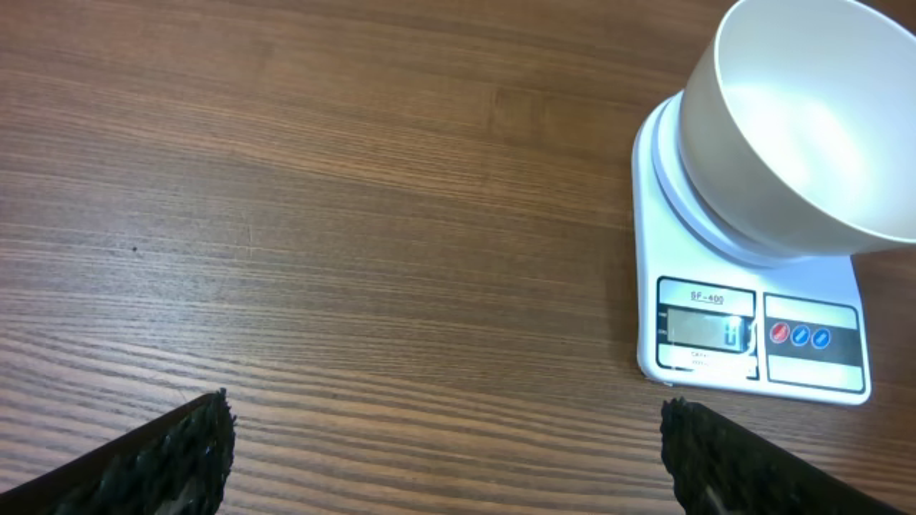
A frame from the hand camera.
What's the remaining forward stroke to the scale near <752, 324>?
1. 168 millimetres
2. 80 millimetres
1.
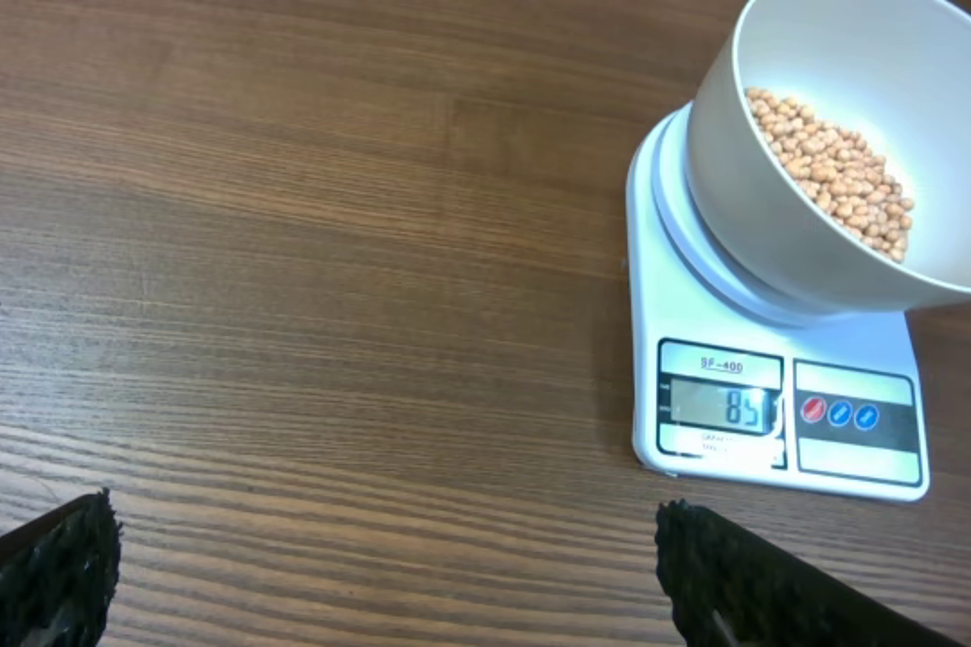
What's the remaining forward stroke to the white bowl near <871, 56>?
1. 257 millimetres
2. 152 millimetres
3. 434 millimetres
1.
